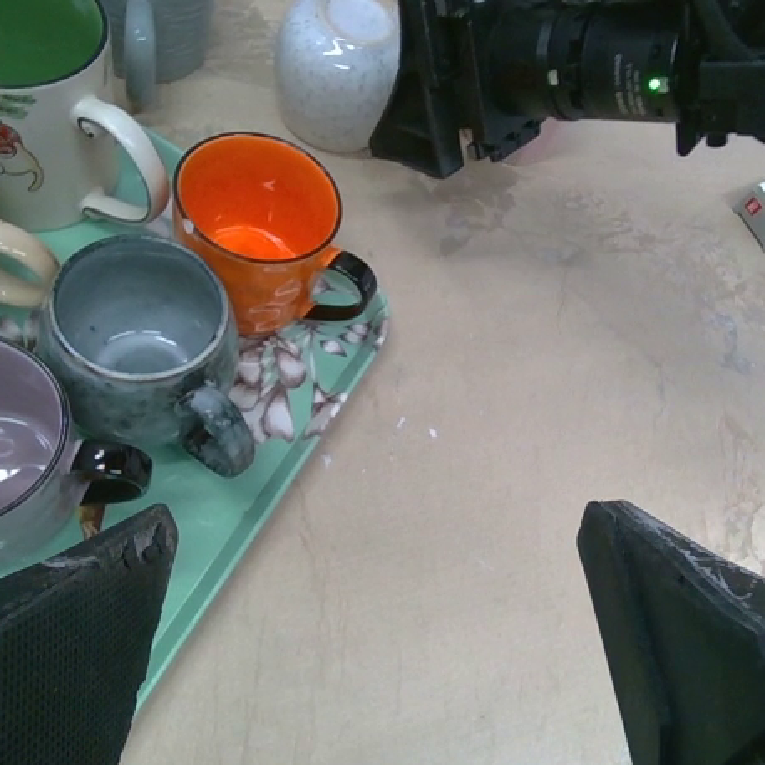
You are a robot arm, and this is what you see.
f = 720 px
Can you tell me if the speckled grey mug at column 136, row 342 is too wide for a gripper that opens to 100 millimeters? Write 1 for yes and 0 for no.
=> 0
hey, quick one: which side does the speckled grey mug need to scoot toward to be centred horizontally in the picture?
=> right
